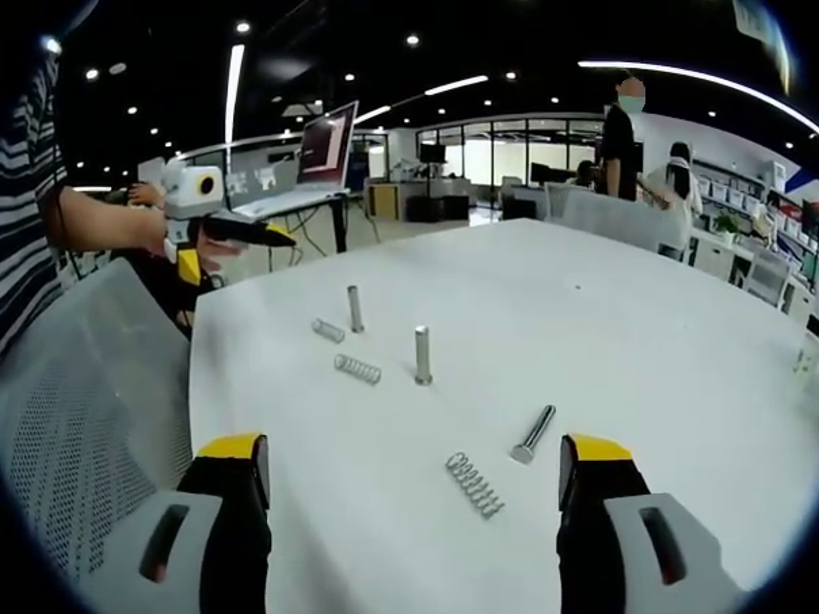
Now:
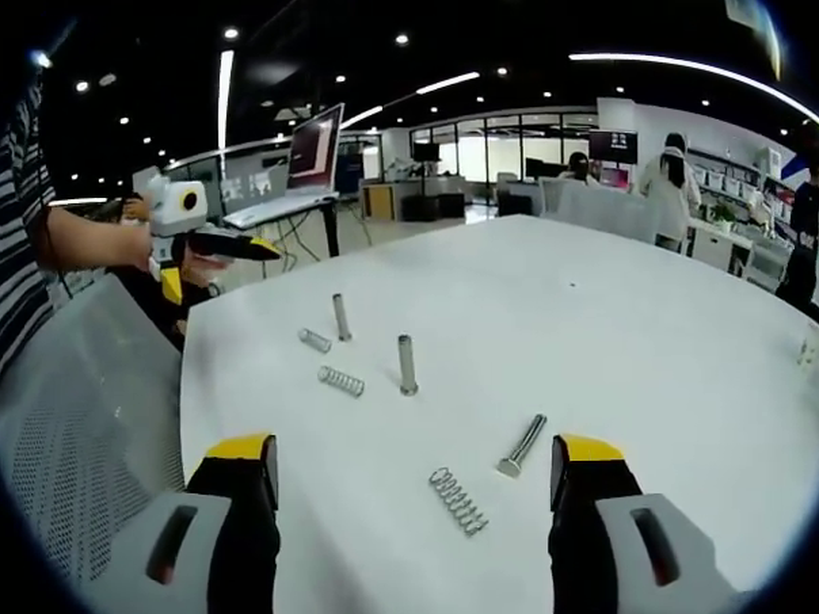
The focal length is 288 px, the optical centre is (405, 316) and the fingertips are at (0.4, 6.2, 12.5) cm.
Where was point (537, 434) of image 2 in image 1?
[548, 422]
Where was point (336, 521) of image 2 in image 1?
[353, 504]
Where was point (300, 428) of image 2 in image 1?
[314, 414]
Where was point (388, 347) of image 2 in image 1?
[402, 339]
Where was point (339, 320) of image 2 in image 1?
[353, 312]
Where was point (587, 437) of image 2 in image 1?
[596, 436]
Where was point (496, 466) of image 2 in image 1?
[510, 453]
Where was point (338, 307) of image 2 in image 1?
[353, 298]
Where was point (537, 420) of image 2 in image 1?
[547, 410]
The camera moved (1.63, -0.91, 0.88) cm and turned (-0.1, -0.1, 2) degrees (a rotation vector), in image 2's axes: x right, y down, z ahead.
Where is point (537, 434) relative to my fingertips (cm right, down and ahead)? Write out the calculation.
Match in image 1: (548, 422)
Lens distortion: large, but it mostly cancels out here
Without the rotation = (548, 422) rotated by (0.1, 0.1, -2) degrees = (552, 416)
Shift in y = 416 - 434 = -18 px
Pixels from centre = 416 - 316 = 100 px
Depth = (focal length · move down - pixels from centre · move ahead) / shift = (288 · (-0.91) - 100 · 0.88) / (-18) = (-262.08 - 88) / (-18) = -350.08 / (-18) = 19.4 cm
Right of the camera ≈ 10.3 cm
Down from the camera ≈ 9.2 cm
Offset = (right, down, depth) - fingertips = (10.3, 9.2, 19.4) - (0.4, 6.2, 12.5) = (9.9, 3.0, 6.9) cm
Would closing now pinch that exact spot? no
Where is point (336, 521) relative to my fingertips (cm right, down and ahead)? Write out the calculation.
Match in image 1: (353, 504)
Lens distortion: too large to triangulate
Depth ≈ 15.0 cm
Right of the camera ≈ -4.5 cm
Down from the camera ≈ 13.5 cm
Offset = (right, down, depth) - fingertips = (-4.5, 13.5, 15.0) - (0.4, 6.2, 12.5) = (-4.9, 7.3, 2.5) cm
Would closing now pinch that exact spot? no
